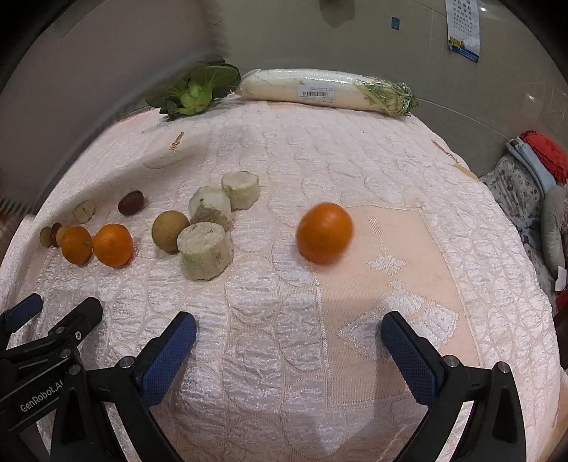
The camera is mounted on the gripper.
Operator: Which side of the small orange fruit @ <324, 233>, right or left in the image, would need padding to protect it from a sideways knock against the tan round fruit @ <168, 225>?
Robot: left
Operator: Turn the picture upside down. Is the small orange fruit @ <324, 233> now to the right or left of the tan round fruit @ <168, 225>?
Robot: left
